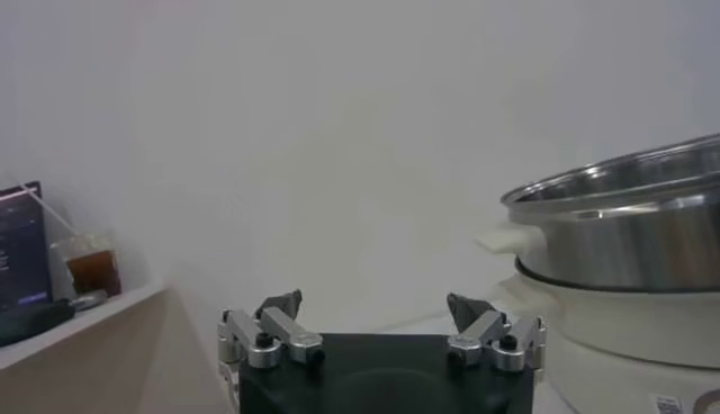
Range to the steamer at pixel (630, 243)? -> 271 millimetres.
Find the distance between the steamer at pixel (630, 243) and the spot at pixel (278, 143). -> 576 millimetres.
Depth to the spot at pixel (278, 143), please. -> 699 millimetres.
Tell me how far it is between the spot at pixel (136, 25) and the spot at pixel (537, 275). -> 795 millimetres.
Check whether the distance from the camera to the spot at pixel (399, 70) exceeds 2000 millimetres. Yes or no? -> No.
